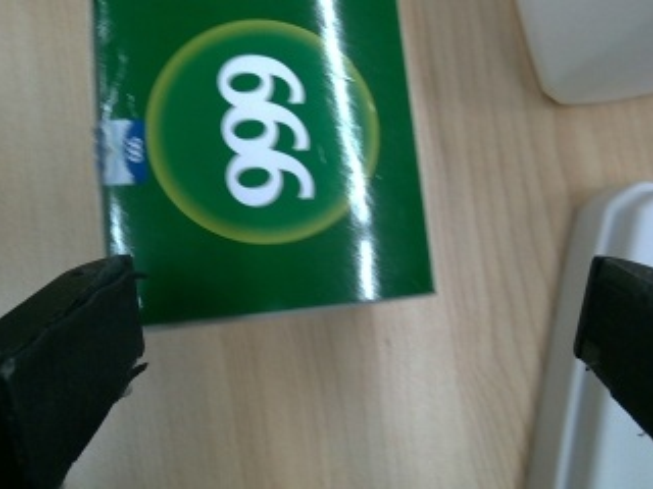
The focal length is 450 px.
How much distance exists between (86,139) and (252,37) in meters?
0.10

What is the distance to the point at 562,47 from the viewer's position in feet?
0.57

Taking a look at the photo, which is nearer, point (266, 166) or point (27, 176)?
point (266, 166)

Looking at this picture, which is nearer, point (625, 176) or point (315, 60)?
point (315, 60)

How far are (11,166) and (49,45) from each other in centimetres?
5.0

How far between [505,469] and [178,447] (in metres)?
0.13

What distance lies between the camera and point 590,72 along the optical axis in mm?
168

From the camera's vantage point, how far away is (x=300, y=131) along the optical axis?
104mm

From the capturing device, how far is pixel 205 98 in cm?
10.2

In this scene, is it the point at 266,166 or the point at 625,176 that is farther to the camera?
the point at 625,176

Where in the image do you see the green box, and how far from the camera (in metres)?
(262, 153), 0.103 metres

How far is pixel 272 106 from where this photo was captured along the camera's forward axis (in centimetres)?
10.4

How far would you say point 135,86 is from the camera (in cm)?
10.1

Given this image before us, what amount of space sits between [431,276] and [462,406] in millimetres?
100

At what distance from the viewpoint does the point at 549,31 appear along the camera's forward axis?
0.586 ft

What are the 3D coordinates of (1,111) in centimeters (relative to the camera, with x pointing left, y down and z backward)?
(12.5, -5.1, -16.7)

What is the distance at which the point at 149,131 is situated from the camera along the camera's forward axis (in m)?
0.10

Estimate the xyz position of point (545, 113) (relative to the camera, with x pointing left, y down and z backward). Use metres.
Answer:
(-0.098, -0.059, -0.198)
